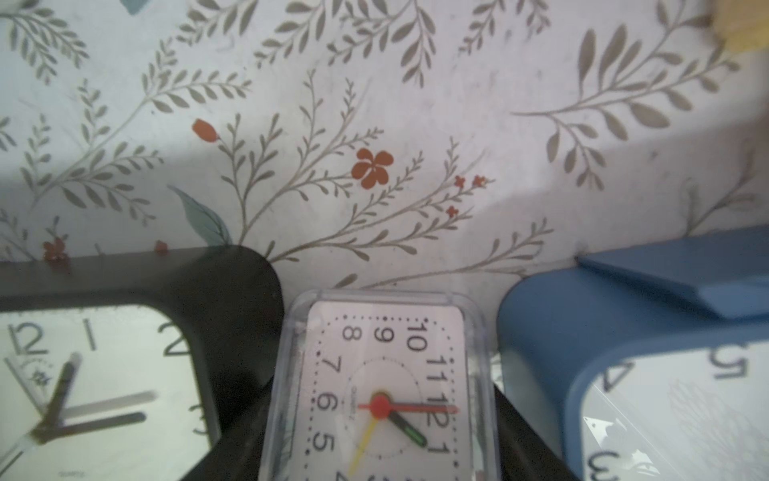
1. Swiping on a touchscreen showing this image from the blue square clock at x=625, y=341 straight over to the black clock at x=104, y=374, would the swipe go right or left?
left
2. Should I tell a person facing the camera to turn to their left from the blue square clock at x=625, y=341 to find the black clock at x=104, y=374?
no
